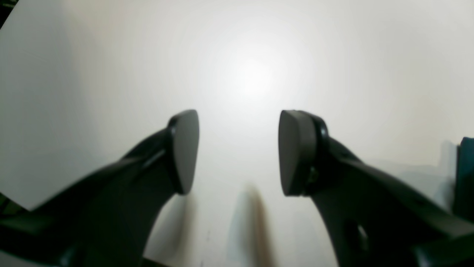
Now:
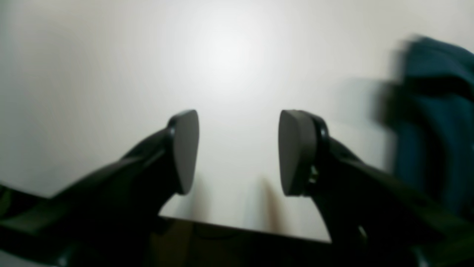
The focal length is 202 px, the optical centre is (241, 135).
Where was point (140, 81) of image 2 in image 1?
[202, 142]
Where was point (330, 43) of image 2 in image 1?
[386, 130]
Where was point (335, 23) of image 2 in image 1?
[392, 111]
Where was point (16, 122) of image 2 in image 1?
[83, 164]
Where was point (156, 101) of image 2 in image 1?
[214, 164]
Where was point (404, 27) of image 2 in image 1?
[461, 123]
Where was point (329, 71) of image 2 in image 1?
[384, 157]
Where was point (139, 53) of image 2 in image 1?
[204, 115]
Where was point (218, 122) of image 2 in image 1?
[270, 193]
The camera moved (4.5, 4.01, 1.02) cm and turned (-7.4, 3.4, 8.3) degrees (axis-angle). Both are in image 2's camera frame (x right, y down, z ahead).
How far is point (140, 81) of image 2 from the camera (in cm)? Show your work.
In image 1: (202, 142)
Lens distortion: small
Corrected for the turn = (202, 142) rotated by (7.4, -3.4, -8.3) degrees = (189, 122)
Shift in x = 189 - 140 = 49 px
Pixels from centre = 189 - 241 = -52 px
Depth = (focal length · move right - pixels from centre · move ahead) / shift = (202 · 4.5 - (-52) · 1.02) / 49 = (909 - (-53.04)) / 49 = 962.04 / 49 = 19.6 cm
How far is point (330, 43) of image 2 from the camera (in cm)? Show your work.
In image 1: (386, 130)
Lens distortion: small
Corrected for the turn = (386, 130) rotated by (7.4, -3.4, -8.3) degrees = (367, 85)
Shift in y = 85 - 43 = 42 px
Pixels from centre = 85 - 135 = -50 px
Depth = (focal length · move down - pixels from centre · move ahead) / shift = (202 · 4.01 - (-50) · 1.02) / 42 = (810.02 - (-51)) / 42 = 861.02 / 42 = 20.5 cm
